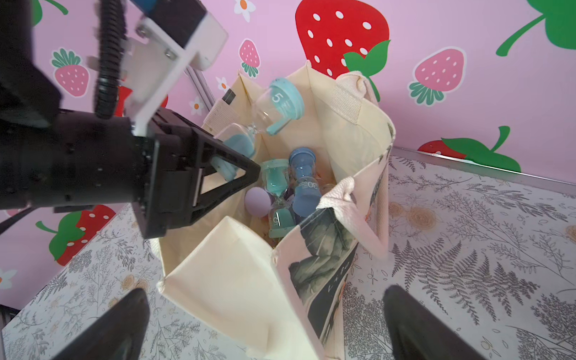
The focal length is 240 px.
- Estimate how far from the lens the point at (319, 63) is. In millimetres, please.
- Estimated at 498 millimetres.
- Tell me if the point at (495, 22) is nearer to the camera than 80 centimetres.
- Yes
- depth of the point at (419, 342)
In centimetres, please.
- The camera is 8.2 centimetres from the point at (419, 342).
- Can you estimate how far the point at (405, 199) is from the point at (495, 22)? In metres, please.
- Estimated: 0.257 metres.
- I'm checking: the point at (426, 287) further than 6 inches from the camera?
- Yes
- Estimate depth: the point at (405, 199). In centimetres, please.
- It's roughly 44.2 centimetres from the lens.
